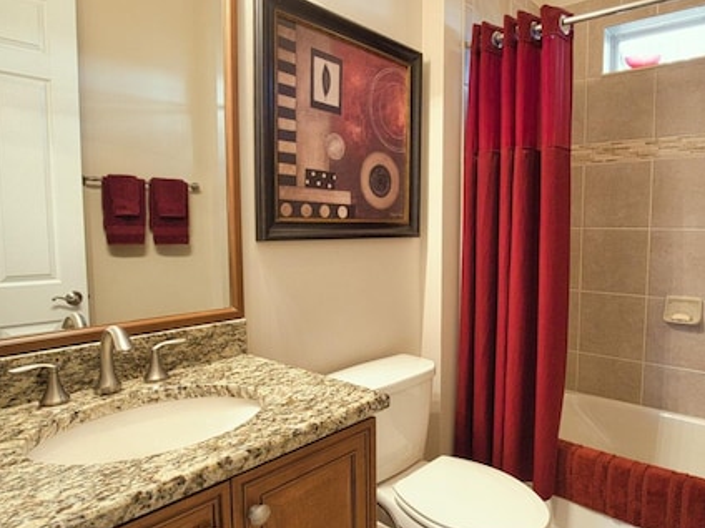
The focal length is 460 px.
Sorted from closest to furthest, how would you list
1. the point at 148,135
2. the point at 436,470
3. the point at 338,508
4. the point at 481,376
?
the point at 338,508, the point at 148,135, the point at 436,470, the point at 481,376

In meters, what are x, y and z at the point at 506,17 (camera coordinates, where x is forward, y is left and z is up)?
(1.70, -0.60, 0.95)

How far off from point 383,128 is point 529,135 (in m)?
0.54

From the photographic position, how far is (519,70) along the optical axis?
1632 millimetres

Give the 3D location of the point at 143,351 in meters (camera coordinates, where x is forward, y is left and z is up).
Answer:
(1.15, 0.47, -0.20)

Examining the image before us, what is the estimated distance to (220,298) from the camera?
1.31 metres

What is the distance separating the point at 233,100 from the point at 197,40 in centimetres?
16

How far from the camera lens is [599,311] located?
2.24m

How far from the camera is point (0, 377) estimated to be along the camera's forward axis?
981 millimetres

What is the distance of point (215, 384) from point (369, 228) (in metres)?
0.76

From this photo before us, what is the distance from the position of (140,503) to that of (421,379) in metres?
1.01

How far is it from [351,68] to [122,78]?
687 millimetres

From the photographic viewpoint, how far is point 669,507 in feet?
4.81

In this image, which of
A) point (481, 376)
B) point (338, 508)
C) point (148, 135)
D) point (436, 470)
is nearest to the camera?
point (338, 508)

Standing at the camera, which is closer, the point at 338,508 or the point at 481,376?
the point at 338,508

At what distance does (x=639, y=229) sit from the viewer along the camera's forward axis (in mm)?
2087

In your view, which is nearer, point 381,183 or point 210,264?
point 210,264

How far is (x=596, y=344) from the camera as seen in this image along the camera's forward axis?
89.0 inches

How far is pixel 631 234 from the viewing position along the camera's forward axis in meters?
2.11

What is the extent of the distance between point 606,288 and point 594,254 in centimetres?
18

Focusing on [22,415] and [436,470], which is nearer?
[22,415]

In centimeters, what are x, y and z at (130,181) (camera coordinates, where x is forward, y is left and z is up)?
(116, 50, 19)

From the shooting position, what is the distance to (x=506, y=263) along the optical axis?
1699 mm
